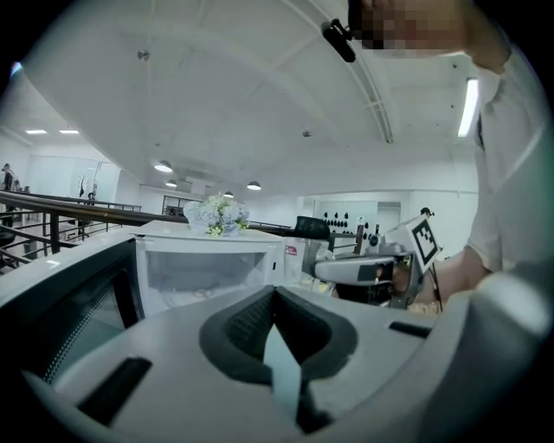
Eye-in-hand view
Q: If I'm looking through this camera, how far away is point (341,224)?
A: approx. 5.10 m
Q: depth from camera for point (273,156)
A: approx. 4.34 m
Q: the depth at point (293,108)?
A: approx. 2.31 m
